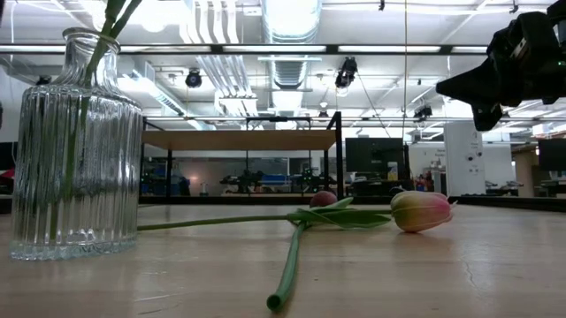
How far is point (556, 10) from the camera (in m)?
0.397
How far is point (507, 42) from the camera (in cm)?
40.5
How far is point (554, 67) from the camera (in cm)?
36.1
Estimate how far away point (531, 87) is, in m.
0.366
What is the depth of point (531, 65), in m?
0.329
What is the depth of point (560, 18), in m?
0.389
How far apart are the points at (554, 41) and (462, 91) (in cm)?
10.7
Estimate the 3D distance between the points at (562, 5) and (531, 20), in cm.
12.3
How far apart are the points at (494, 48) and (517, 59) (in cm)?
9.1
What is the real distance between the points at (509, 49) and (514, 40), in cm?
1.3
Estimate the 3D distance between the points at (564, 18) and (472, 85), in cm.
14.4
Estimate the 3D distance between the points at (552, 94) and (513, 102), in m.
0.040
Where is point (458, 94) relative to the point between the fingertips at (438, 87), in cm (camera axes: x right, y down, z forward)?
2.4, 1.1, -1.0
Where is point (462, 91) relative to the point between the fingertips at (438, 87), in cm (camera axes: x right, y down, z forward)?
2.3, 1.0, -2.1
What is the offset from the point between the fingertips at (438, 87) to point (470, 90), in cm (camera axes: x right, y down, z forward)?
2.9, 1.1, -2.8
